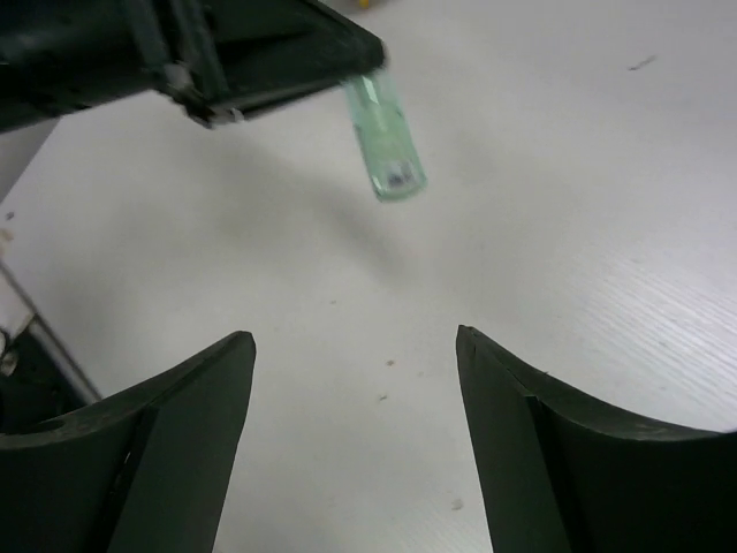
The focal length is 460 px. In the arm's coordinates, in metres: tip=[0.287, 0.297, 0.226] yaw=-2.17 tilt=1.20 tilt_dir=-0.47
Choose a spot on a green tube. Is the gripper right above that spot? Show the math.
Green tube: at (397, 177)
Where the gripper would land: (456, 384)
Gap right in the image: about 0.000 m
Gap up in the image: about 0.091 m
Image right, in the arm's axes = (cos(yaw), sin(yaw)) = (cos(-2.17), sin(-2.17)) = (-0.564, -0.826)
Image up, in the arm's axes = (-sin(yaw), cos(yaw)) = (0.826, -0.564)
Move = gap right * image right + gap up * image up = 0.000 * (-0.564, -0.826) + 0.091 * (0.826, -0.564) = (0.075, -0.051) m
Goal = tip + move = (0.287, 0.297) + (0.075, -0.051) = (0.362, 0.246) m
Length of the move = sqrt(0.075^2 + (-0.051)^2) = 0.091 m
Lined up (within 0.02 m)? 0.091 >= 0.02, so no
